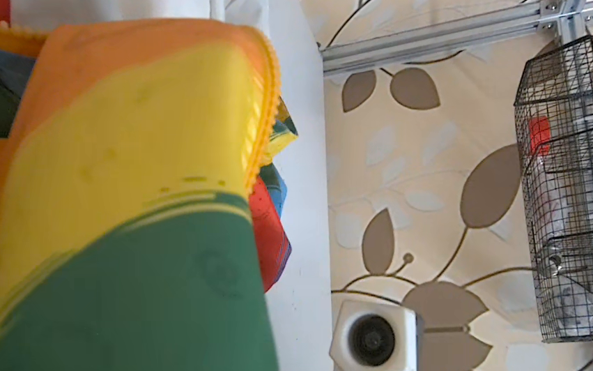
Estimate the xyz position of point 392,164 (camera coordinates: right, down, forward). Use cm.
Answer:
(17.2, -2.9, 85.3)

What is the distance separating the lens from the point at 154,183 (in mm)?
89

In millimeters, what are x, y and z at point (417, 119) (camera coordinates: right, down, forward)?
(216, -103, 866)

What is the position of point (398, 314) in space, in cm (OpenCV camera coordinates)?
(4.7, 5.6, 20.9)

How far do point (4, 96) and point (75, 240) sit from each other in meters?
0.12

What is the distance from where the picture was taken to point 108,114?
3.90 inches

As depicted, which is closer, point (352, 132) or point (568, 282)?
point (568, 282)

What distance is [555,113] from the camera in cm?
74.4

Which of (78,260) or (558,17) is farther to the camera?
(558,17)

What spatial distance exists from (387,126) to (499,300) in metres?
0.35

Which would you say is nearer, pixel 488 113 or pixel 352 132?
pixel 488 113

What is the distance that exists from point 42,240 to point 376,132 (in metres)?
0.82

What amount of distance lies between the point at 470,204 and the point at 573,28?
0.31m

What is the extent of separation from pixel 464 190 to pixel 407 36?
277mm

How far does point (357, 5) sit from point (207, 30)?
2.475ft

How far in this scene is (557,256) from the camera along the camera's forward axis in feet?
2.04

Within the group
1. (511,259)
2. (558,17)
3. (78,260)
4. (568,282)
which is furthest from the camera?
(558,17)

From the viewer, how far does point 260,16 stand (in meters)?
0.36

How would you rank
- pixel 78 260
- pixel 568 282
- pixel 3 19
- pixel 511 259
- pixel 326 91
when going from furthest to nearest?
pixel 326 91, pixel 511 259, pixel 568 282, pixel 3 19, pixel 78 260

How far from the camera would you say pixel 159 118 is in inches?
3.87

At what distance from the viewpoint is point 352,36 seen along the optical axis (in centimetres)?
88.6

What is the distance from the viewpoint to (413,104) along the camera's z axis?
878 millimetres

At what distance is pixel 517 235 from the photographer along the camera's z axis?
75.1cm
